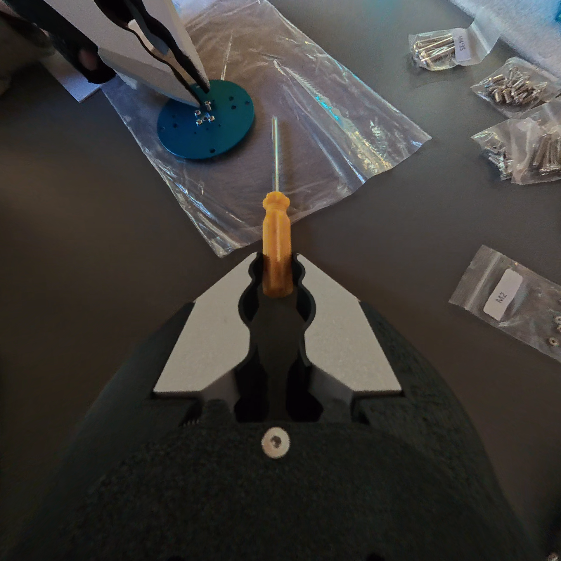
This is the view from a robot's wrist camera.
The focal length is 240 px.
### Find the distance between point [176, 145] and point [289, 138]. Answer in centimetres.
8.9

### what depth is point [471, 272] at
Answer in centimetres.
14.0

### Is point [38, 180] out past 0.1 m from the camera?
Yes

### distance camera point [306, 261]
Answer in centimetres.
12.3

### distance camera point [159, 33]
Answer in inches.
6.6

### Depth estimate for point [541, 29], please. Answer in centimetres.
17.8

